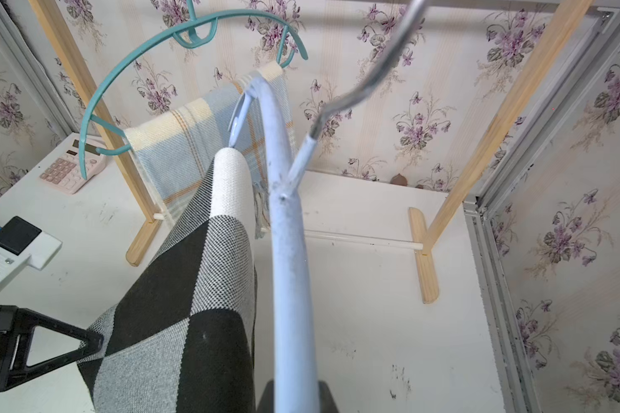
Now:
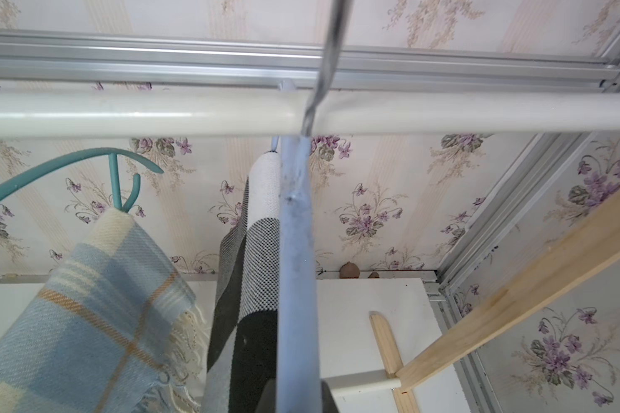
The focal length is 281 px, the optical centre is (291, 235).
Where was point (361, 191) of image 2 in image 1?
[417, 99]
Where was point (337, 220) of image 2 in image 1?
[394, 128]
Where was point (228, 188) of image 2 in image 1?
[316, 86]
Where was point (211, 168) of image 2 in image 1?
[307, 66]
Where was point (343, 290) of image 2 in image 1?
[390, 190]
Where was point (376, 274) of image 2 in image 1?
[421, 187]
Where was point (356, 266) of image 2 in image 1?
[405, 179]
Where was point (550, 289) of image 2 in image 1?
[517, 97]
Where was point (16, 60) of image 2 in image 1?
out of view
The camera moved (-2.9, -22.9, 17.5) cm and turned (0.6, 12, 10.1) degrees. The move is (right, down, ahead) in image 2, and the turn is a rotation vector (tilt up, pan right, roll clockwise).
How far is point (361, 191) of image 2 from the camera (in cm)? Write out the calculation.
Same point in image 1: (417, 99)
Lens distortion: small, but non-square pixels can throw off triangulation
Depth by eye ≈ 47.3 cm
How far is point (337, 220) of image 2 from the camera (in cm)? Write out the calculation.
Same point in image 1: (394, 128)
Lens distortion: small, but non-square pixels can throw off triangulation
Depth by eye ≈ 52.0 cm
